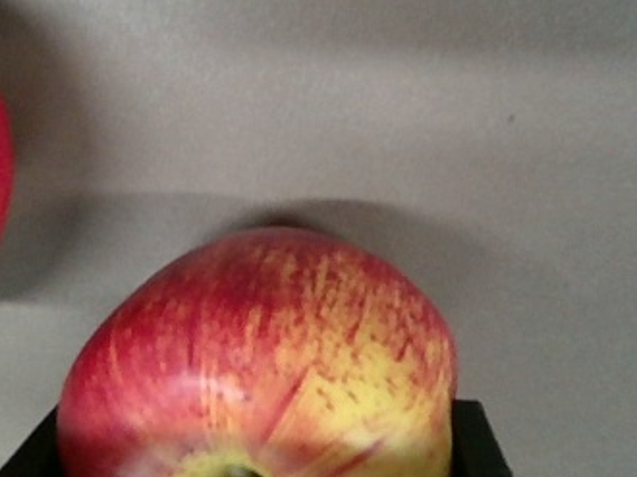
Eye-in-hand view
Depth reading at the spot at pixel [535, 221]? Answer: about 6.6 inches
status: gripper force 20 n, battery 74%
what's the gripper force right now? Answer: 20 n
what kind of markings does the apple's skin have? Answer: it has red streaks and speckles over a yellow patch.
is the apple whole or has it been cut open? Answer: it looks whole, at least the part that's in view.
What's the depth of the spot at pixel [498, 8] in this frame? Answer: about 5.9 inches
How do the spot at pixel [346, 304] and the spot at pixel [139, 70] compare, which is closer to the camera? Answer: the spot at pixel [346, 304]
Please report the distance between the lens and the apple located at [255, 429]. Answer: about 4.7 inches
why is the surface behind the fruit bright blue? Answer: it's not blue, it's greyish.
